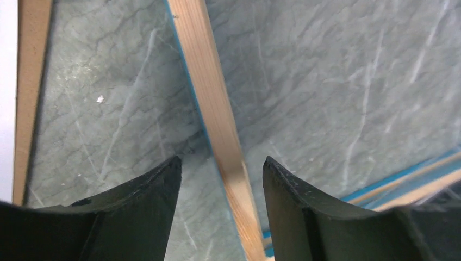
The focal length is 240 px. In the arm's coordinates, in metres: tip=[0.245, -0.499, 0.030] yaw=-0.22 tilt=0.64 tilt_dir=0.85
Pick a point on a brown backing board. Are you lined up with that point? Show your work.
Brown backing board: pixel (27, 92)
Going straight down, the gripper lands at: (218, 156)
Offset right in the picture ≈ -0.094 m
Offset up in the picture ≈ 0.046 m
Picture right, in the arm's axes = (cos(yaw), sin(yaw)) = (cos(-0.22), sin(-0.22)) = (0.976, -0.218)
Picture up, in the arm's axes = (-sin(yaw), cos(yaw)) = (0.218, 0.976)
Move = offset right * picture right + offset up * picture up = -0.094 * (0.976, -0.218) + 0.046 * (0.218, 0.976) = (-0.082, 0.065) m
New position = tip + move = (0.245, -0.499) + (-0.082, 0.065) = (0.163, -0.434) m
Distance to move = sqrt((-0.082)^2 + 0.065^2) = 0.105 m
Lined up (within 0.02 m)? 0.105 >= 0.02, so no
